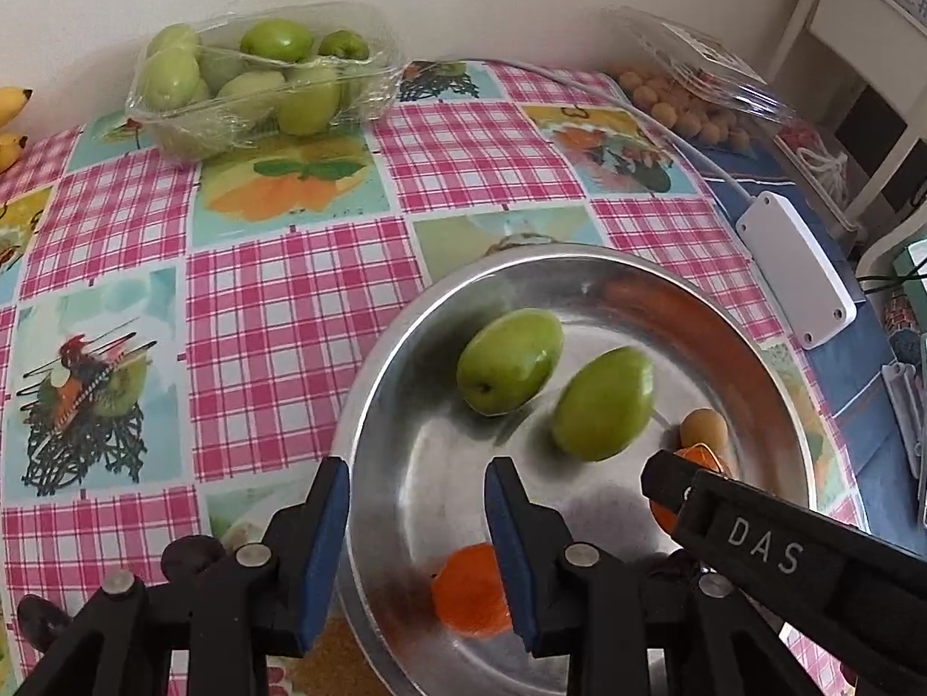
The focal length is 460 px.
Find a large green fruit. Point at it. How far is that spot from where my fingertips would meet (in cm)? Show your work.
Where the fingertips would meet: pixel (414, 472), depth ≈ 13.1 cm
Large green fruit: pixel (510, 357), depth ≈ 17.9 cm
Ahead = object depth − fingertip depth = 17.9 − 13.1 = 4.8 cm
Right of the fingertips ≈ 3.8 cm
Down from the fingertips ≈ -3.3 cm
Straight-line distance = √(ahead² + right² + down²) = √(4.8² + 3.8² + (-3.3)²) = 7.0 cm
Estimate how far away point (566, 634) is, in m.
0.06
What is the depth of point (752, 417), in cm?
19.6
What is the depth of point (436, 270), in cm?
23.6
